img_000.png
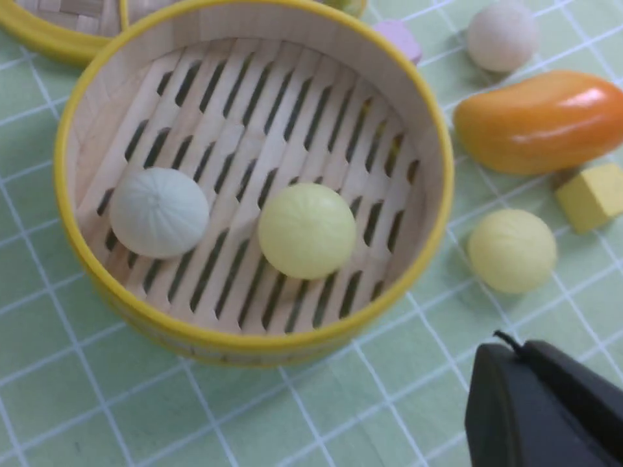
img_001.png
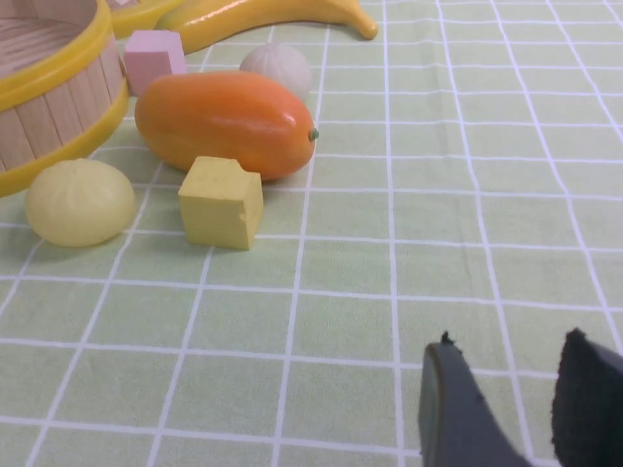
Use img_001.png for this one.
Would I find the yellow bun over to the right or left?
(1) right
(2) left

2

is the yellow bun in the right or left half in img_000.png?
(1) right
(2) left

1

